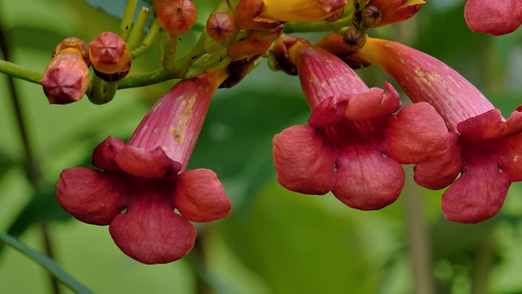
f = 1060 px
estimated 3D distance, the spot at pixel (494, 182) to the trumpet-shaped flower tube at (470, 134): 1.4 cm.
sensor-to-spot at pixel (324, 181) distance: 27.2 cm.
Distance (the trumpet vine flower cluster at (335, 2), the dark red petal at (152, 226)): 7.3 cm.
